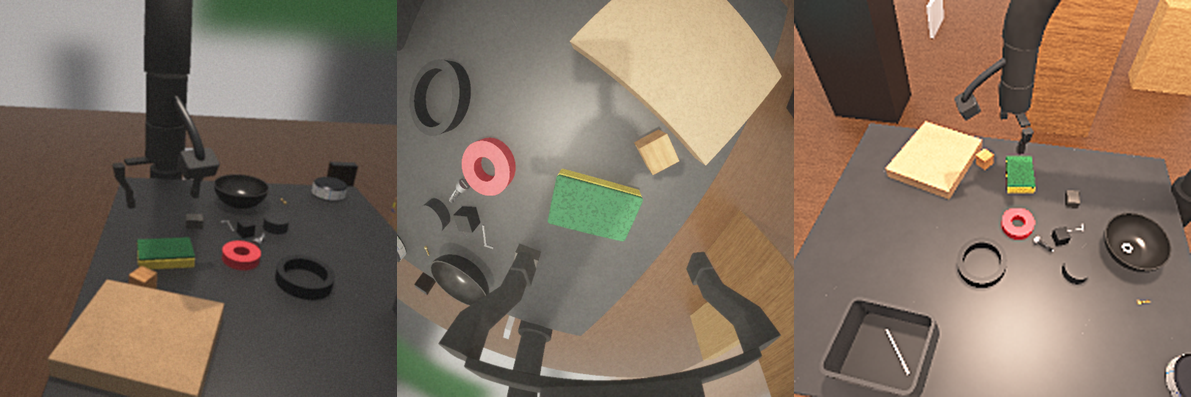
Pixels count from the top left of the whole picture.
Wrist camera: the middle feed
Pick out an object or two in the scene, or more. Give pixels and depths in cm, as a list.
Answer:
- box (683, 65): 14.9 cm
- hex key (484, 238): 28.6 cm
- cube (657, 152): 18.9 cm
- sponge (593, 205): 22.6 cm
- bolt (460, 188): 22.8 cm
- block (467, 219): 23.9 cm

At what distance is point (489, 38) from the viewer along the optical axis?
0.158m

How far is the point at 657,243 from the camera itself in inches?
11.18

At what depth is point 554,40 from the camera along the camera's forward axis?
0.165 metres

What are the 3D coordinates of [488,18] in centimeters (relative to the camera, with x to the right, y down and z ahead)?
(-12.8, -21.4, 14.4)

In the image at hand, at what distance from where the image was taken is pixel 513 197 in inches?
9.99

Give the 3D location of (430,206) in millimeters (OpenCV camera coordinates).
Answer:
(-257, 13, 237)

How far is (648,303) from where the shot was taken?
176.3 cm

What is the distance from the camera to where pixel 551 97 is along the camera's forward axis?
0.642ft

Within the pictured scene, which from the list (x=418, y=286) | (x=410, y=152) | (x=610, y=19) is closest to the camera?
(x=610, y=19)

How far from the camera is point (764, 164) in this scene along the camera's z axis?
107.2cm

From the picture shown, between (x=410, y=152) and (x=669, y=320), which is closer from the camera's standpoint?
(x=410, y=152)

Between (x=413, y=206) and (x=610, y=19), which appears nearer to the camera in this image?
(x=610, y=19)

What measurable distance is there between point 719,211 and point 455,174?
1508 millimetres

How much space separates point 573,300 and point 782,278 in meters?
1.167

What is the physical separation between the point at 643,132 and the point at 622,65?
0.080 meters

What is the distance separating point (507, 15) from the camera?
0.476ft

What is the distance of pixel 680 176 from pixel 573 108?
152 millimetres
